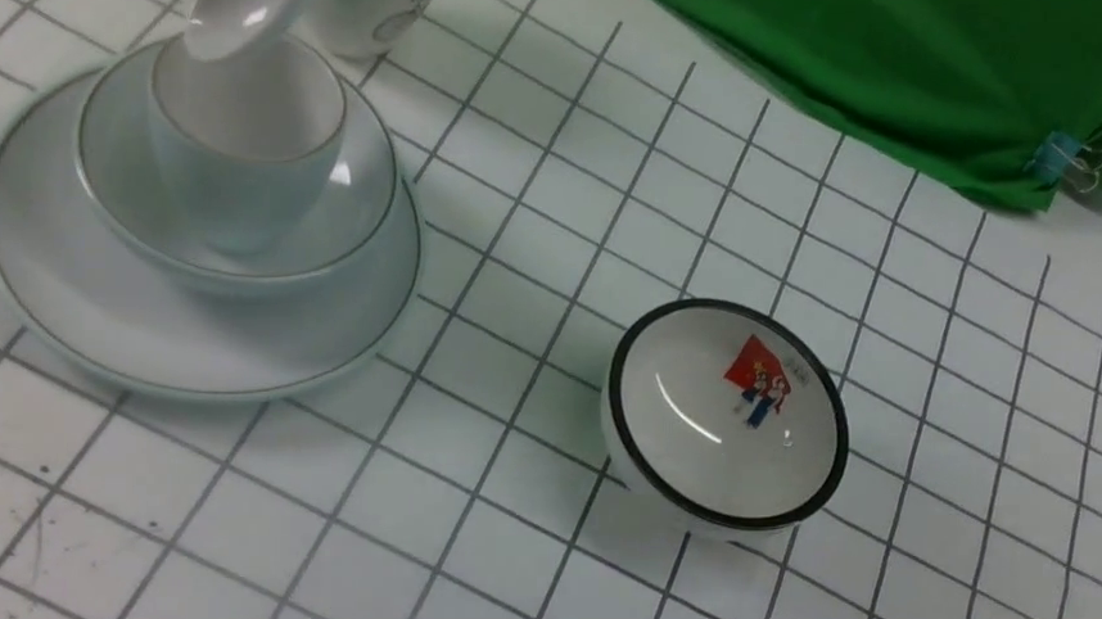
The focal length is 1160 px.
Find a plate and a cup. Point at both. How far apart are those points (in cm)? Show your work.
Plate: pixel (179, 343), depth: about 48.1 cm
Cup: pixel (247, 112), depth: about 45.2 cm
Difference in the image plane: about 9.5 cm
Depth difference = 48.1 - 45.2 = 2.9 cm
Distance = sqrt(difference in the image plane^2 + depth difference^2) = sqrt(9.5^2 + 2.9^2) = 9.9 cm
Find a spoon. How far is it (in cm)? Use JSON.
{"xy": [247, 7], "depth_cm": 44.1}
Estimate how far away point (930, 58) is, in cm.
67.1
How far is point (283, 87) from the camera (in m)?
0.461
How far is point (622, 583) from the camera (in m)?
0.509
